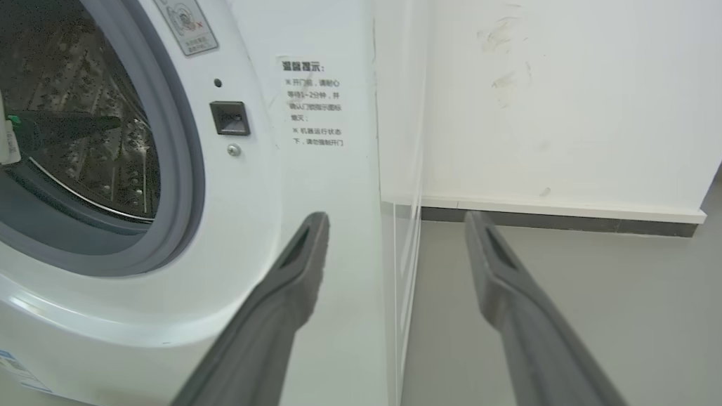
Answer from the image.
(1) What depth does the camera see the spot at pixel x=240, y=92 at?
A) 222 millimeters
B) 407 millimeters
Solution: A) 222 millimeters
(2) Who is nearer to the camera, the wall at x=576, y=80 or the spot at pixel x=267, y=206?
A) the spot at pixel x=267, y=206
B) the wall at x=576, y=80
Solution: A) the spot at pixel x=267, y=206
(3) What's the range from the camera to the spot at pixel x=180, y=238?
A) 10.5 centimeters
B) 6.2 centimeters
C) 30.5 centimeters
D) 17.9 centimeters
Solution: C) 30.5 centimeters
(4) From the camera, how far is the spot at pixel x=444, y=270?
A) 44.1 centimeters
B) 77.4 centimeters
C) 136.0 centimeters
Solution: B) 77.4 centimeters
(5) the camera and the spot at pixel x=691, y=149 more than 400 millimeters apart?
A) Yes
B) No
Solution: A) Yes
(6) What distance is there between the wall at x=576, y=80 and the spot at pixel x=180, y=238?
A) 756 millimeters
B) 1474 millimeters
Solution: A) 756 millimeters
